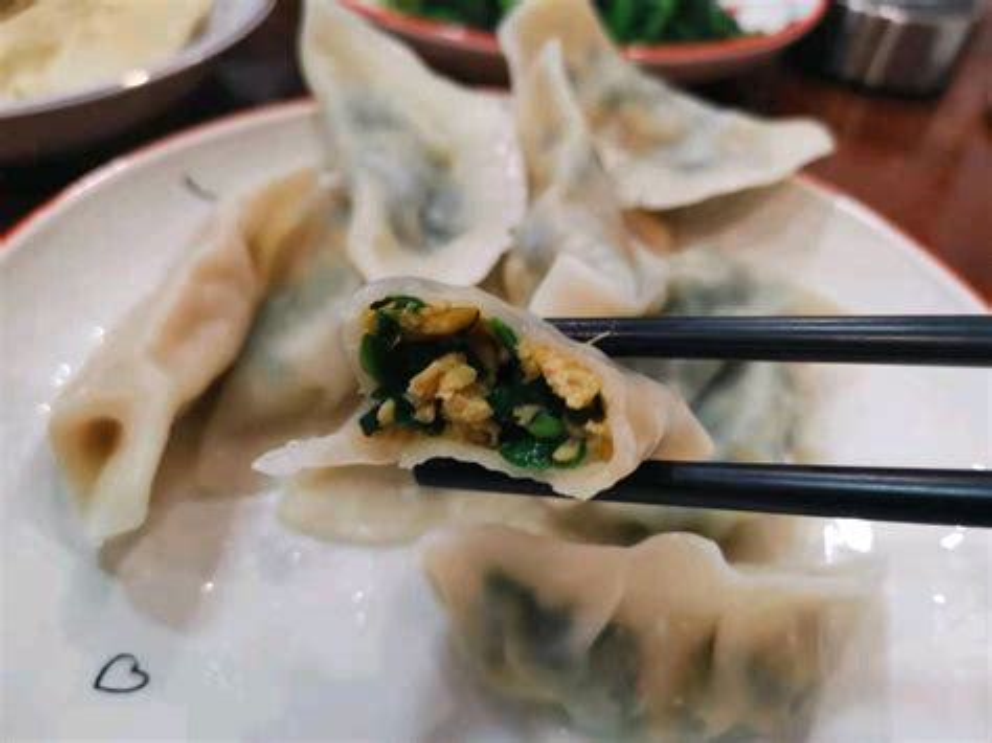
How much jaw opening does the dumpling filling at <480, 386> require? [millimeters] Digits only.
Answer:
18
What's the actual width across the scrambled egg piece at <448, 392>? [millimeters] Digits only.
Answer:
11
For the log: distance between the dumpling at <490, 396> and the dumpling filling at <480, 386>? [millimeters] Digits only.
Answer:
2
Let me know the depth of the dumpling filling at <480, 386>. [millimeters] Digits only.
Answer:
204
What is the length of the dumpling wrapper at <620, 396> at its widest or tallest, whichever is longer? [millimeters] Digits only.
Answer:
63
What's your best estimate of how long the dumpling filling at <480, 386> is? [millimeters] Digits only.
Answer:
38
